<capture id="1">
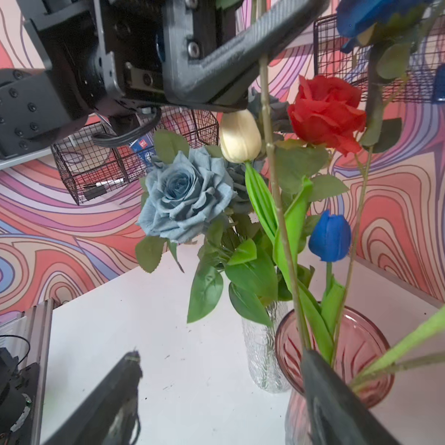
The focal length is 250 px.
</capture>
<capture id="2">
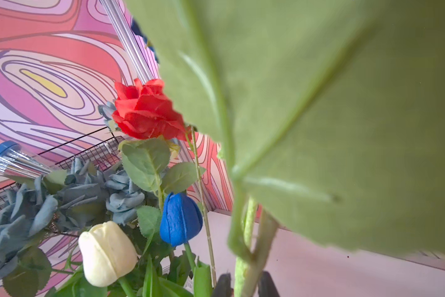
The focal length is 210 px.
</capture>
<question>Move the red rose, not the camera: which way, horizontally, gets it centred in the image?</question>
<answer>Right</answer>
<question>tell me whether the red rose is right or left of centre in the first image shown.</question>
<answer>Right</answer>
